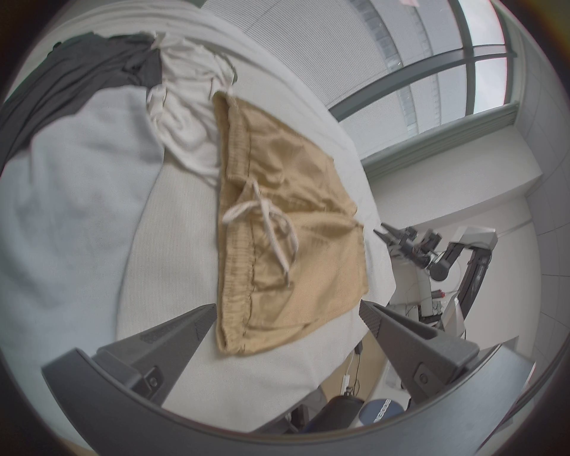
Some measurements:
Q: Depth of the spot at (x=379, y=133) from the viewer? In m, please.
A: Roughly 1.293 m.
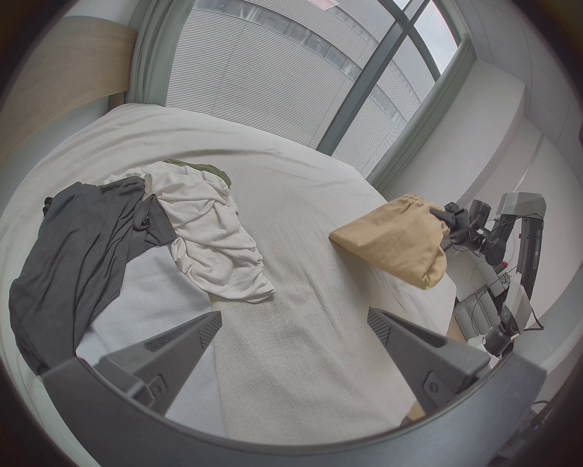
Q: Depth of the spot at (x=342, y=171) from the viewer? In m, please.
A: Roughly 1.067 m.
